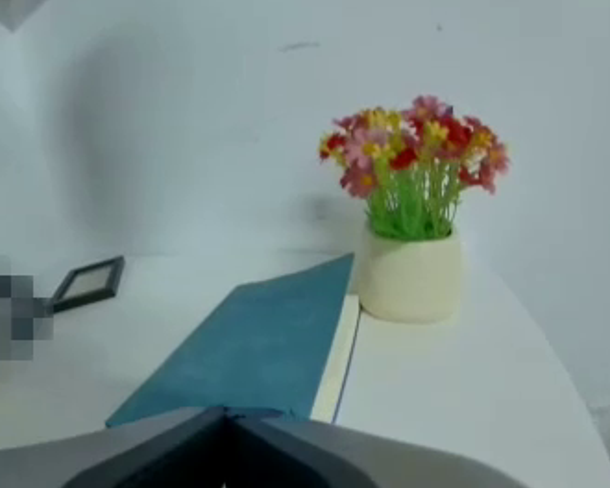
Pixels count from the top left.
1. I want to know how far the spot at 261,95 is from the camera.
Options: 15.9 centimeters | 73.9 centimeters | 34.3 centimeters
34.3 centimeters
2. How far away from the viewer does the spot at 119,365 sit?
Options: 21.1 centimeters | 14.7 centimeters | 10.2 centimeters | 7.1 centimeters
21.1 centimeters
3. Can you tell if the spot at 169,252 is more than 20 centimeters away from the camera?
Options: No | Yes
Yes
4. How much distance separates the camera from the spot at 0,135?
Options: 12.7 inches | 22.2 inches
12.7 inches
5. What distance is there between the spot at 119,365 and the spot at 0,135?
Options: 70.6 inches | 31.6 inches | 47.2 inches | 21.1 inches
21.1 inches
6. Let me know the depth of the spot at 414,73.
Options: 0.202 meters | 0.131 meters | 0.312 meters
0.312 meters
